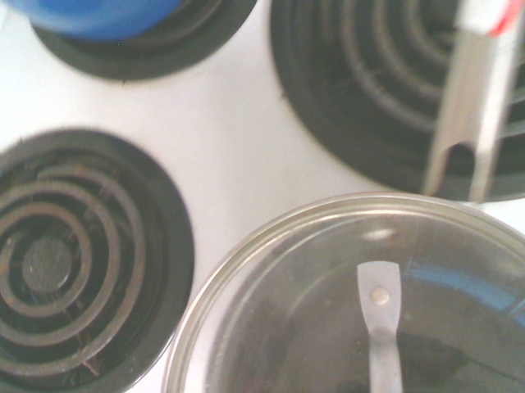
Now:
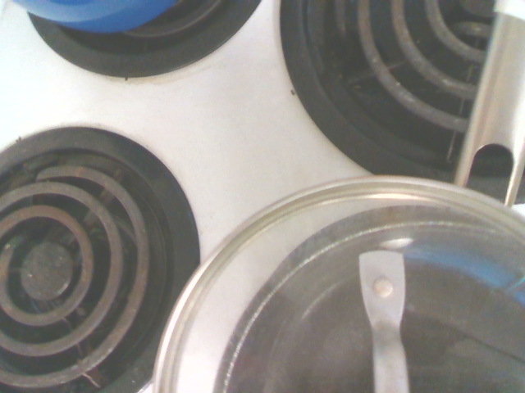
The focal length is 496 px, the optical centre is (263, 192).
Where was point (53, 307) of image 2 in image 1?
[53, 299]
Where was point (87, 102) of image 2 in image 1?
[85, 105]
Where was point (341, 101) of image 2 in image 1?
[327, 106]
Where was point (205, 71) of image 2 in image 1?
[199, 76]
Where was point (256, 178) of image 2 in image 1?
[247, 178]
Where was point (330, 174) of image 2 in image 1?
[316, 174]
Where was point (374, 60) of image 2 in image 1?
[358, 67]
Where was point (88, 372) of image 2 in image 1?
[87, 361]
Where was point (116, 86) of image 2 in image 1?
[113, 90]
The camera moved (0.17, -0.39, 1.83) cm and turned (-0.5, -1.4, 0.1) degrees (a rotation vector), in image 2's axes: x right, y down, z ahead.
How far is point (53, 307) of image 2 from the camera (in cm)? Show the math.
Match in image 1: (53, 299)
Lens distortion: small
With the camera's turn undone = (53, 299) rotated by (0.5, 1.4, -0.1) degrees = (68, 294)
Disparity in x = 68 - 53 = 15 px
Pixels from centre = 68 - 263 = -195 px
Depth = (focal length · move right - pixels from centre · move ahead) / disparity = (496 · 0.17 - (-195) · 1.83) / 15 = (84.32 - (-356.85)) / 15 = 441.17 / 15 = 29.4 cm
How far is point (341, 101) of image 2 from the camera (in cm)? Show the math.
Match in image 1: (327, 106)
Lens distortion: small
With the camera's turn undone = (327, 106) rotated by (0.5, 1.4, -0.1) degrees = (339, 101)
Disparity in x = 339 - 341 = -2 px, too small to triangulate
Depth by eye ≈ 29.2 cm
